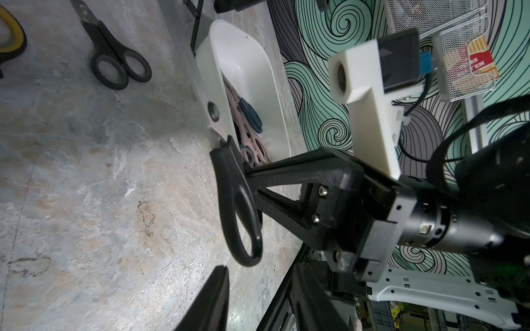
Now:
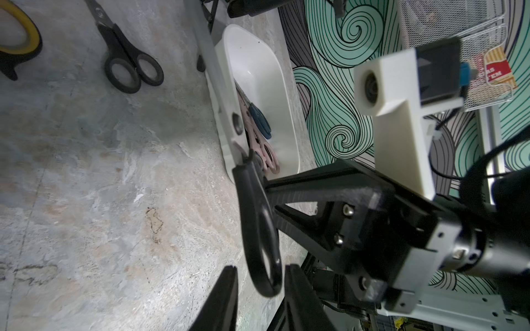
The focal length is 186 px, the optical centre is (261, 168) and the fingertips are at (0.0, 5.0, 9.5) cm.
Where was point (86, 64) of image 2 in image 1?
[72, 61]
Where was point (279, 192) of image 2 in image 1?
[260, 177]
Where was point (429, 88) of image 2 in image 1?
[392, 76]
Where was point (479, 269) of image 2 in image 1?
[446, 244]
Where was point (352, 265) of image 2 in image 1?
[327, 242]
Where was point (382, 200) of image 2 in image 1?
[352, 180]
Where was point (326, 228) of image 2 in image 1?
[307, 210]
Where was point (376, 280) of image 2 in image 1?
[346, 252]
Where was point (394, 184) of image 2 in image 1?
[364, 166]
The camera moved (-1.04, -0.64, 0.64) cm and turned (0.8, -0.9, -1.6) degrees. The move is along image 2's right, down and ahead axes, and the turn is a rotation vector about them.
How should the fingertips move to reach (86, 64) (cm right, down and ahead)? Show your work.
In image 1: (72, 61)
Lens distortion: small
With the camera's turn undone = (72, 61) rotated by (-0.8, 0.9, 1.6) degrees = (82, 61)
Parallax in x = 82 - 86 = -4 px, too small to triangulate
Depth ≈ 18.3 cm
Right of the camera ≈ -17.2 cm
Down from the camera ≈ -9.7 cm
Offset = (right, down, depth) - fingertips = (-17.2, -9.7, 18.3) - (0.0, 5.0, 9.5) = (-17.2, -14.7, 8.8) cm
Would closing now pinch that exact spot? no
